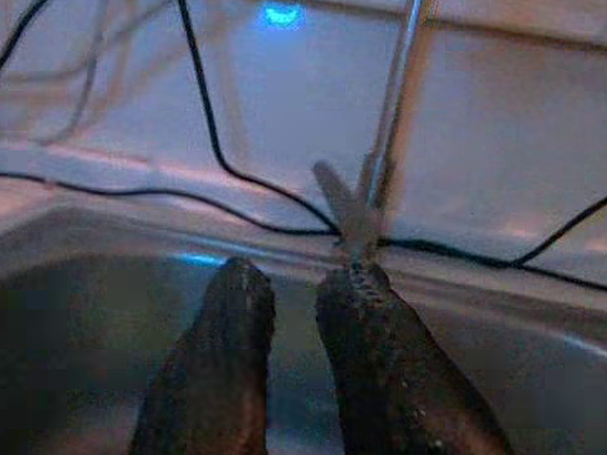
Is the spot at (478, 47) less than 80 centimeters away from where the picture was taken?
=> Yes
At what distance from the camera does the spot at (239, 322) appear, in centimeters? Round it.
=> Around 8 centimeters
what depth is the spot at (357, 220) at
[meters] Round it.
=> Around 0.39 meters
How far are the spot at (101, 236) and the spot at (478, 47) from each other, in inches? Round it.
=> Around 14 inches
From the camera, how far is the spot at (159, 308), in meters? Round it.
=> Around 0.40 meters
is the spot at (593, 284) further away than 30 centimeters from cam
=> Yes
